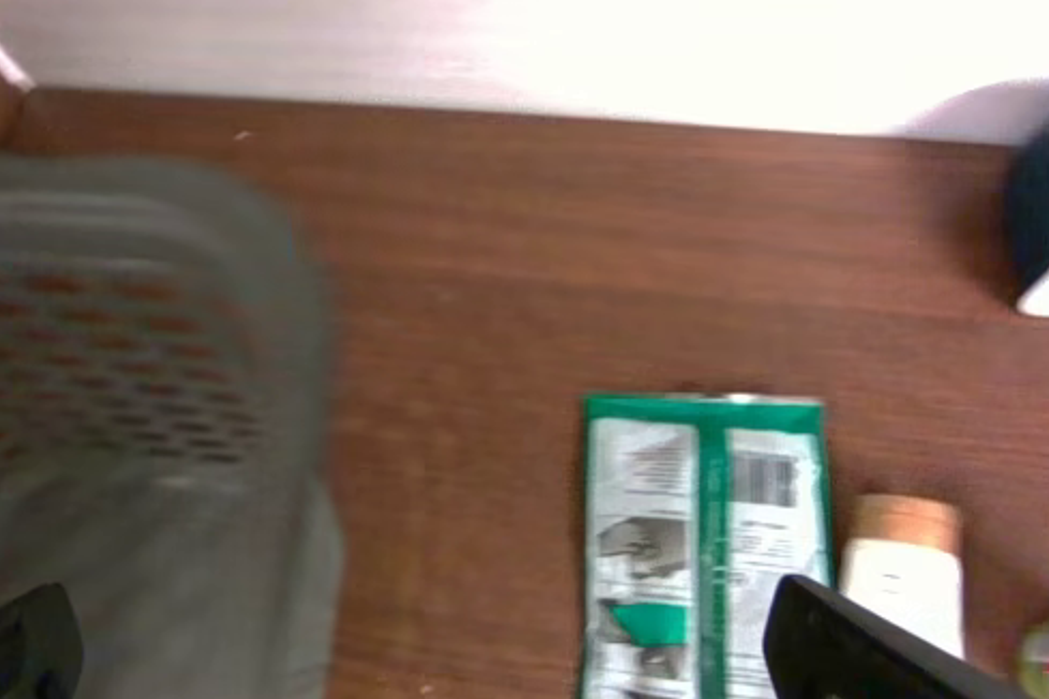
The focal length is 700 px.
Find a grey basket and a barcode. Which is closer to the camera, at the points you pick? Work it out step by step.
Grey basket: pixel (35, 337), depth: about 29.2 cm
Barcode: pixel (764, 472), depth: about 41.4 cm
Comparison: 29.2 < 41.4
Closer: grey basket
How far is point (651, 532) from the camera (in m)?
0.41
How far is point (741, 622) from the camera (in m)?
0.39
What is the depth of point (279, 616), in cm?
14.9
